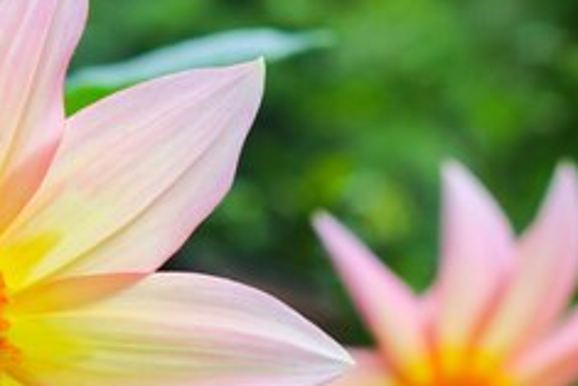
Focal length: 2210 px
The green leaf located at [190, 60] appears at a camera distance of 30 cm.
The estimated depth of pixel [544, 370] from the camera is 37 cm.
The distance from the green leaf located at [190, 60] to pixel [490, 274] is 9 cm.
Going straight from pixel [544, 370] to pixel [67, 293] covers 13 cm.
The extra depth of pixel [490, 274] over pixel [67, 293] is 11 cm.
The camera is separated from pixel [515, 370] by 37 cm.
